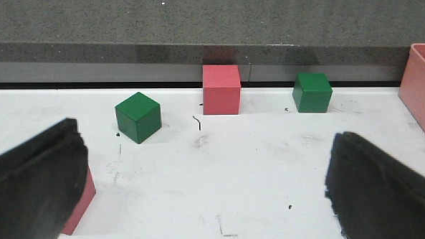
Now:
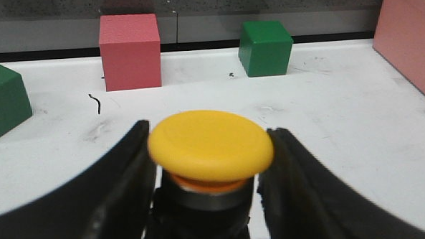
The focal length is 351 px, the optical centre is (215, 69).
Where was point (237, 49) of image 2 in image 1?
[292, 89]
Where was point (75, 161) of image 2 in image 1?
[189, 159]
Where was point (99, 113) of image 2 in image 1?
[200, 129]
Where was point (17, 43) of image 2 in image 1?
[148, 77]
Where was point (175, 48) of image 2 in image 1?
[247, 85]
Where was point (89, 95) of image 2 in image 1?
[193, 117]
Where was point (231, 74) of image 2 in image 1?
[286, 109]
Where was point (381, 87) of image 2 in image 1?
[397, 129]
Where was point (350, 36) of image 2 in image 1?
[382, 84]
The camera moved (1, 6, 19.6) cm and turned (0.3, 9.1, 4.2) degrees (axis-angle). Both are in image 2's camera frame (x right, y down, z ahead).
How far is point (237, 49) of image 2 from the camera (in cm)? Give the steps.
Same point in image 1: (292, 89)
Lens distortion: small
Corrected for the turn = (292, 89) rotated by (-0.3, -9.1, -4.2) degrees = (236, 87)
Shift in y = 87 - 49 = 38 px
Pixels from centre = 87 - 69 = 18 px
Depth = (focal length · move down - pixels from centre · move ahead) / shift = (351 · 6 - 18 · 19.6) / 38 = (2106 - 352.8) / 38 = 1753.2 / 38 = 46.1 cm
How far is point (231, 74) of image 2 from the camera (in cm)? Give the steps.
Same point in image 1: (286, 109)
Lens distortion: small
Corrected for the turn = (286, 109) rotated by (-0.3, -9.1, -4.2) degrees = (232, 107)
Shift in y = 107 - 74 = 33 px
Pixels from centre = 107 - 69 = 38 px
Depth = (focal length · move down - pixels from centre · move ahead) / shift = (351 · 6 - 38 · 19.6) / 33 = (2106 - 744.8) / 33 = 1361.2 / 33 = 41.2 cm
